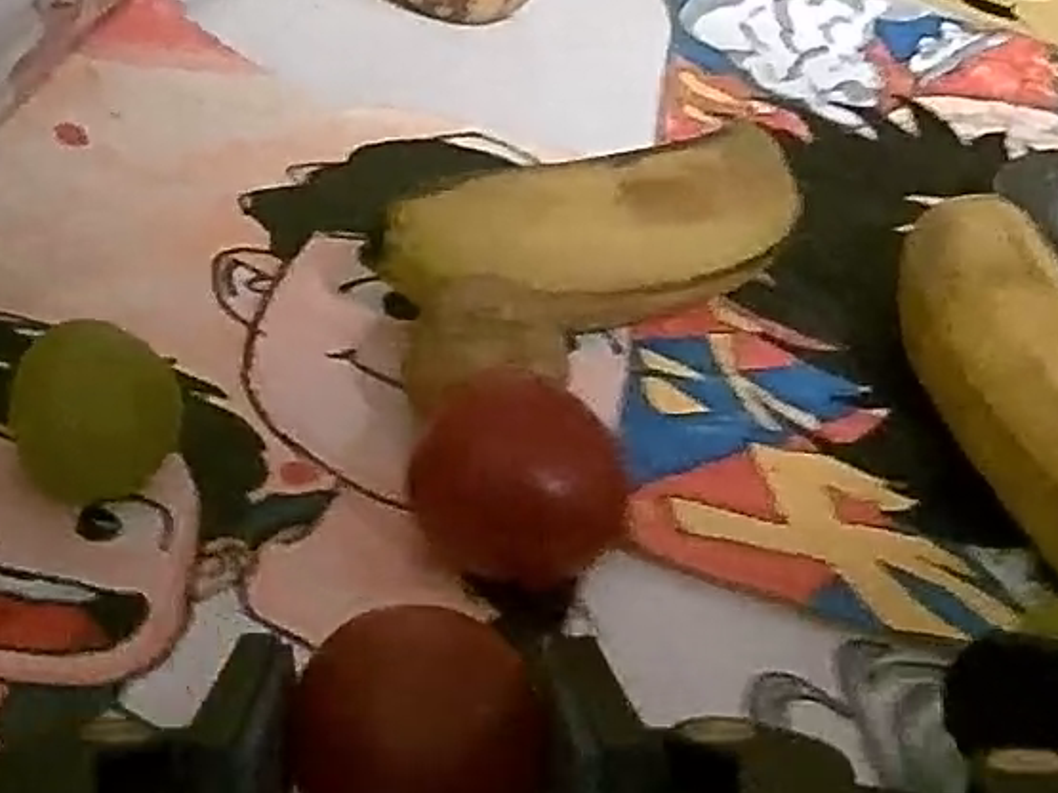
**Question:** If the red tomato near (x=521, y=485) rolls and bumps the green grape near (x=98, y=406), does the green grape near (x=98, y=406) get pushed left or right as the camera sees it? Return JSON.
**Answer:** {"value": "left"}

**Question:** Which direction would be a mistaken instruction for sliding from the red tomato near (x=521, y=485) over to the green grape near (x=98, y=406) in this image, right or left? Return JSON.
**Answer:** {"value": "right"}

